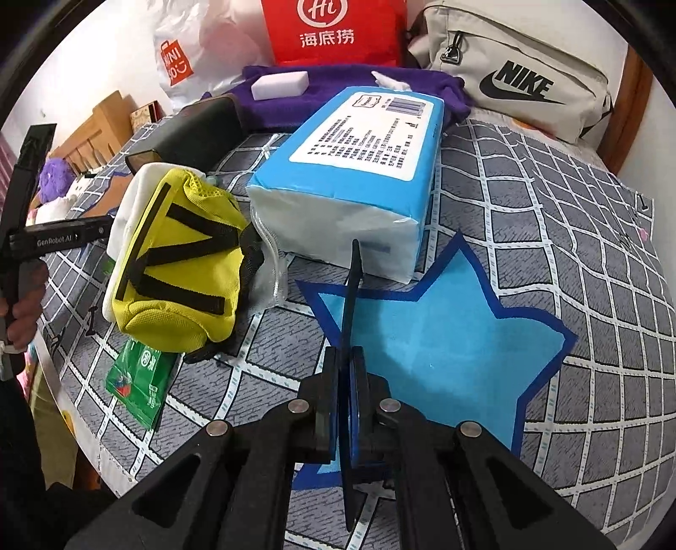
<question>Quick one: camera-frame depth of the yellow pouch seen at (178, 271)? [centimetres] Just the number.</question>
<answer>12.3</answer>
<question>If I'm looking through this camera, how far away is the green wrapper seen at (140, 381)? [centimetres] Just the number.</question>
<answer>11.8</answer>
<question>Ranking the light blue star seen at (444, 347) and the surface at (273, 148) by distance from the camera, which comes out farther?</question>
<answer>surface at (273, 148)</answer>
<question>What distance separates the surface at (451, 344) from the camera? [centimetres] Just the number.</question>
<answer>12.2</answer>
